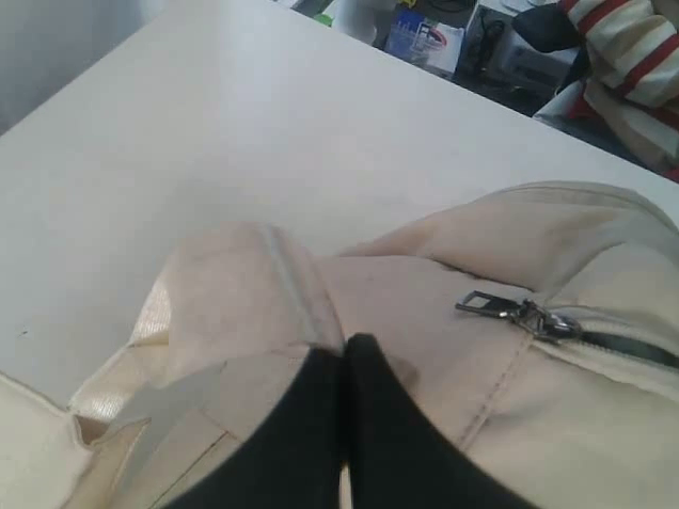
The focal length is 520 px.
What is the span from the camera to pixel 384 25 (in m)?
1.45

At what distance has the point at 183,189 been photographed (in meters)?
0.45

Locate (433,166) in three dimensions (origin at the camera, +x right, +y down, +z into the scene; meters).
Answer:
(0.092, -0.085, 0.509)

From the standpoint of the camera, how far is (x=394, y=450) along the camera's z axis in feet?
0.24

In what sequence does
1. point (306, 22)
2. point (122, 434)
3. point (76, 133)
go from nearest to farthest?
point (122, 434)
point (76, 133)
point (306, 22)

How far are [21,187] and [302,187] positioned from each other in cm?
22.6

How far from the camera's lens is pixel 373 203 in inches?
18.46

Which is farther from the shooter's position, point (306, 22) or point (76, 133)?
point (306, 22)

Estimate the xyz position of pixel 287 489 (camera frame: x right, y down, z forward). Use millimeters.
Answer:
(-6, 28, 63)

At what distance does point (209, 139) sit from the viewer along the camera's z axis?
0.48 metres

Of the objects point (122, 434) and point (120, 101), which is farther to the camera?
point (120, 101)

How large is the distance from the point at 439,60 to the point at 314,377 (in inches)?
60.14

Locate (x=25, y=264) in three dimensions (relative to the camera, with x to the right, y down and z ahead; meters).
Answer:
(-0.228, 0.007, 0.384)

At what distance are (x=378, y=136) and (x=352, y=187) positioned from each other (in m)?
0.08

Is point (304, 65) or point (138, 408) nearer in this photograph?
point (138, 408)

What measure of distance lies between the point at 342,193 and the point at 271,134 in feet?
0.31

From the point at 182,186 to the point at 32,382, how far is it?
0.614 ft

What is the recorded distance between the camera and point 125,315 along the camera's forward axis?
1.220 ft

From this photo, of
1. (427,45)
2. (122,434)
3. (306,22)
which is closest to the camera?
(122,434)

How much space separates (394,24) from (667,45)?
85.7 centimetres

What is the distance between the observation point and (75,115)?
18.79 inches

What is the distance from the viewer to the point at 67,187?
42.9cm

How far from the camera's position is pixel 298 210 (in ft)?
1.48
